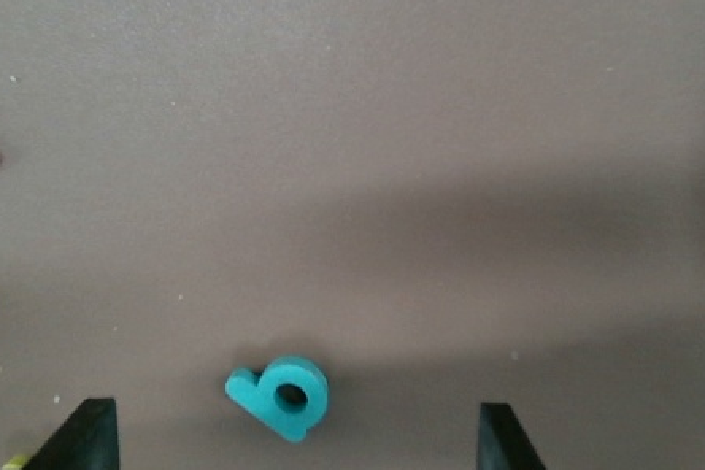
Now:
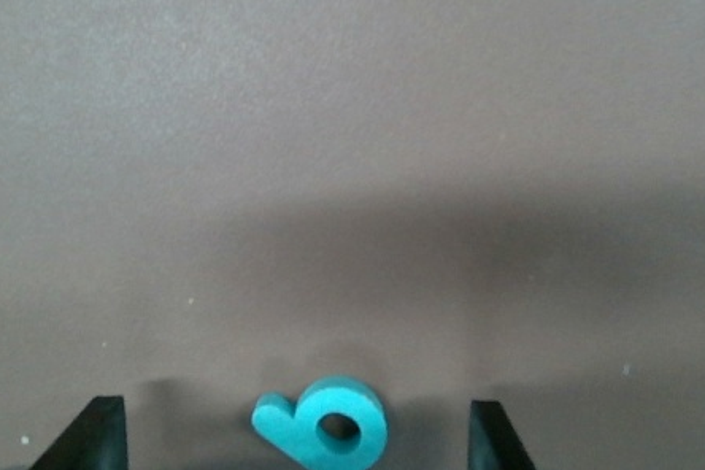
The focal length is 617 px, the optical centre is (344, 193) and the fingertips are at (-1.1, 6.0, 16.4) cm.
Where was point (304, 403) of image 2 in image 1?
[265, 376]
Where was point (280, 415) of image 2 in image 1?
[246, 385]
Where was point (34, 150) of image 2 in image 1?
[61, 179]
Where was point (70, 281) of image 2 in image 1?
[90, 280]
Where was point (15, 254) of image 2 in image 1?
[48, 259]
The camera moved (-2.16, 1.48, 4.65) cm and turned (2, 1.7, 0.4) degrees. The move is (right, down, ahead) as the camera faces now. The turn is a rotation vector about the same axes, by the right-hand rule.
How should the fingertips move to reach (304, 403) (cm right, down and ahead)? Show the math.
Same point in image 1: (265, 376)
Lens distortion: small
Without the rotation = (265, 376) rotated by (-2, -1.7, -0.4) degrees = (247, 401)
Parallax in x = 247 − 304 = -57 px
Pixels from centre = 247 − 344 = -97 px
Depth = (focal length × move right − pixels from centre × move ahead) / parallax = (617 × (-2.16) − (-97) × 4.65) / (-57) = (-1332.72 − (-451.05)) / (-57) = -881.67 / (-57) = 15.5 cm
Right of the camera = (x − centre x) × depth / focal length = (304 − 344) × 15.5 / 617 = -1.0 cm
Down from the camera = (y − centre y) × depth / focal length = (403 − 193) × 15.5 / 617 = 5.3 cm
From the fingertips = (right, down, depth) − fingertips = (-1.0, 5.3, 15.5) − (-1.1, 6.0, 16.4) = (0.1, -0.7, -0.9) cm
Between the fingers? yes
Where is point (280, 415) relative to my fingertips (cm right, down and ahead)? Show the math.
Same point in image 1: (246, 385)
Lens distortion: small
Without the rotation = (246, 385) rotated by (-2, -1.7, -0.4) degrees = (227, 411)
Parallax in x = 227 − 280 = -53 px
Pixels from centre = 227 − 344 = -117 px
Depth = (focal length × move right − pixels from centre × move ahead) / parallax = (617 × (-2.16) − (-117) × 4.65) / (-53) = (-1332.72 − (-544.05)) / (-53) = -788.67 / (-53) = 14.9 cm
Right of the camera = (x − centre x) × depth / focal length = (280 − 344) × 14.9 / 617 = -1.5 cm
Down from the camera = (y − centre y) × depth / focal length = (415 − 193) × 14.9 / 617 = 5.4 cm
From the fingertips = (right, down, depth) − fingertips = (-1.5, 5.4, 14.9) − (-1.1, 6.0, 16.4) = (-0.4, -0.6, -1.5) cm
Between the fingers? yes
